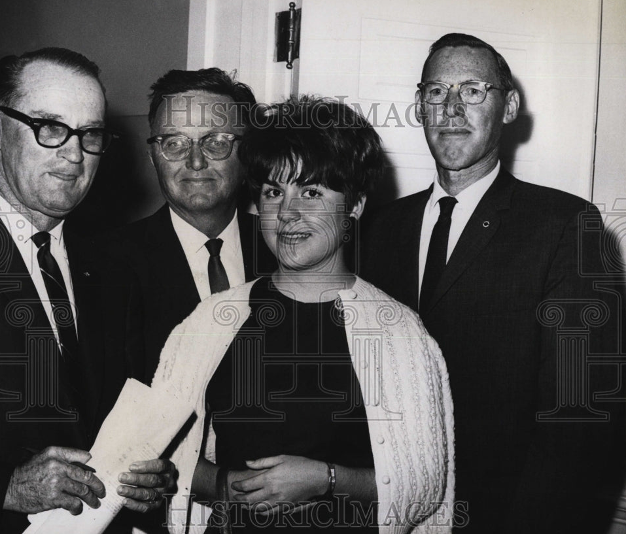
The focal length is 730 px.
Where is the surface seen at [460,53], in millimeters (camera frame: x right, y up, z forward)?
(307, 445, 1519)

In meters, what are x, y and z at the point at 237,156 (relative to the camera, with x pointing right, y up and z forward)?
(-0.16, 0.23, 1.51)

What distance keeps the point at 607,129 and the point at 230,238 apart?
36.9 inches

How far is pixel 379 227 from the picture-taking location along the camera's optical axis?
1.60m

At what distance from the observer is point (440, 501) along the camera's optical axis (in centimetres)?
142

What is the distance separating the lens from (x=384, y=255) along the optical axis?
5.16ft

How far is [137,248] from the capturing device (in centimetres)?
153

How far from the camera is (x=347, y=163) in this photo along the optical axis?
1.44 meters

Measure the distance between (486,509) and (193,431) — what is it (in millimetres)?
619

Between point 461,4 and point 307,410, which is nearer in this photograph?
point 307,410

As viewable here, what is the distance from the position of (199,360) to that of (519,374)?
0.65 m

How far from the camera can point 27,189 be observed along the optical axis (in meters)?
1.37

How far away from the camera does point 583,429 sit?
59.5 inches

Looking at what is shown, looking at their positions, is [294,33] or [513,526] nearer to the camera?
[513,526]

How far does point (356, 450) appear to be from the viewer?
1374 millimetres

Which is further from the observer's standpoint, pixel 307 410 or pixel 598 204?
pixel 598 204

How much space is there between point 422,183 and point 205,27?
0.64 metres

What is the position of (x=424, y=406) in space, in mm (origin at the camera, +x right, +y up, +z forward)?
(216, -270, 1400)

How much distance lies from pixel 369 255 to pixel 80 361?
63cm

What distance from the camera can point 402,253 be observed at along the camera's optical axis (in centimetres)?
157

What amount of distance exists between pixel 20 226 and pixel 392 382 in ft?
2.52
